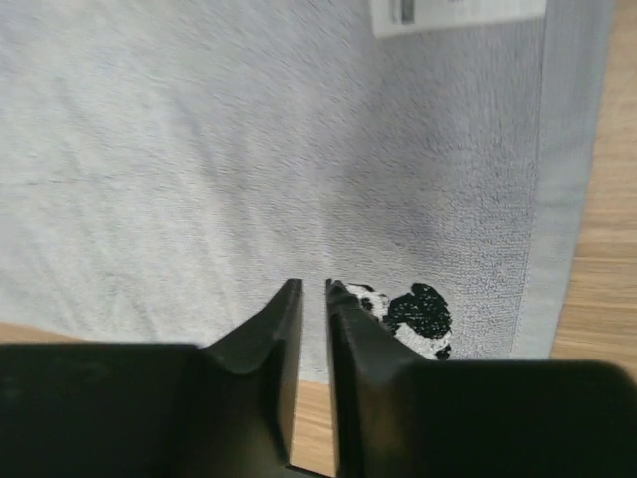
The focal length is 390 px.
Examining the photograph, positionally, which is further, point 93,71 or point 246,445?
point 93,71

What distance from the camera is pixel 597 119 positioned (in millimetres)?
120

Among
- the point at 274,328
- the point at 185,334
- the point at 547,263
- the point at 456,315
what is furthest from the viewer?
the point at 185,334

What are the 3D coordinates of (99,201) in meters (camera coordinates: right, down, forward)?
(-0.131, -0.022, 0.229)

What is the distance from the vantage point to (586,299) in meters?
0.150

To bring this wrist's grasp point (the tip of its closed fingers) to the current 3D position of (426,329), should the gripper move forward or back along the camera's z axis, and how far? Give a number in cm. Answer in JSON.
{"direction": "forward", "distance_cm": 3.8}

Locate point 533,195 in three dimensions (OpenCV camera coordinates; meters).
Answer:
(0.076, -0.015, 0.138)

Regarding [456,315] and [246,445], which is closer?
[246,445]

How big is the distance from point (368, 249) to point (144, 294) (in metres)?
0.167

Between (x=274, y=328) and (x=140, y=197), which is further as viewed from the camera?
(x=140, y=197)

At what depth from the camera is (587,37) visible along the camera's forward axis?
11.1 cm

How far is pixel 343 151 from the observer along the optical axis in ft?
0.513

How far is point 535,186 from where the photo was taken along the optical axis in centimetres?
13.6

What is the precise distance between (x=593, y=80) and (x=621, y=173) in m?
0.032

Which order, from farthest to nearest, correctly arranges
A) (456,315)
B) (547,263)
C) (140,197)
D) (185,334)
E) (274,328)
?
(185,334) → (140,197) → (456,315) → (547,263) → (274,328)

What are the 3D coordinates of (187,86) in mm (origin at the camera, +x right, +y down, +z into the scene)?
(-57, -66, 167)

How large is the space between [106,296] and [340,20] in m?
0.249

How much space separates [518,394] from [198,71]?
168 mm

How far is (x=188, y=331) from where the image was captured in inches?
10.43

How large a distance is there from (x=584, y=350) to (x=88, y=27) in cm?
25.5

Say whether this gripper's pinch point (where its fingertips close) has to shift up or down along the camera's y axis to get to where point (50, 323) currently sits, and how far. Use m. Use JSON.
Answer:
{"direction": "down", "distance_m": 0.057}

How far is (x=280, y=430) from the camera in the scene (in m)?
0.077

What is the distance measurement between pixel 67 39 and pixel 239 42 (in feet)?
0.300

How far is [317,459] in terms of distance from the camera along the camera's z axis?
290 millimetres

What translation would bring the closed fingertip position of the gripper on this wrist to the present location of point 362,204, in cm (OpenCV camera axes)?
(2.1, -3.2, 1.6)

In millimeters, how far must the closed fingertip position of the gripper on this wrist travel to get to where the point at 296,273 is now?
52

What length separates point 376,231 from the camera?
17.0 cm
